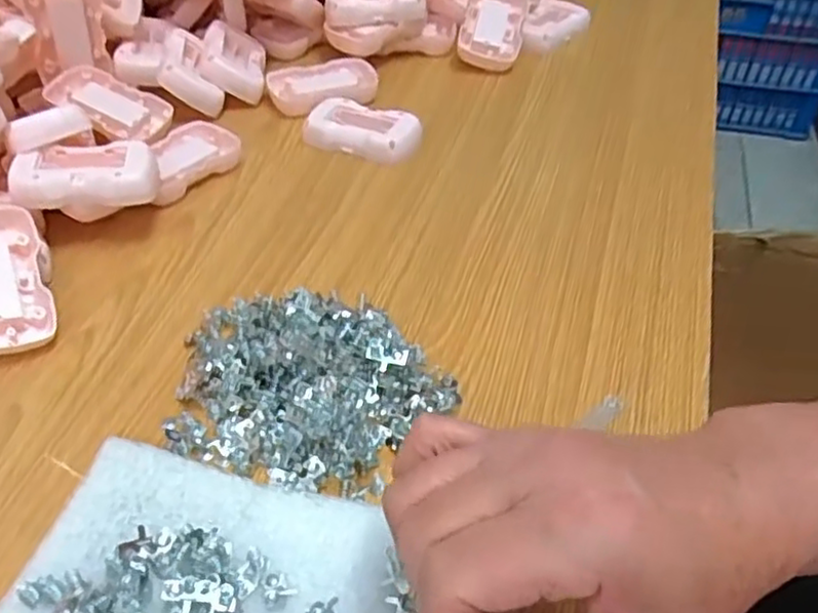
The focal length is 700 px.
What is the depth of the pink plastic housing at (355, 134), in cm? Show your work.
Edge pixels: (306, 119), (419, 143)
True span: about 9.0 cm
Span in the image = sqrt((419 - 306)^2 + (143 - 119)^2) = 116 px
Distance = focal length * true span / span in the image = 700 * 9.0 / 116 = 54.3 cm
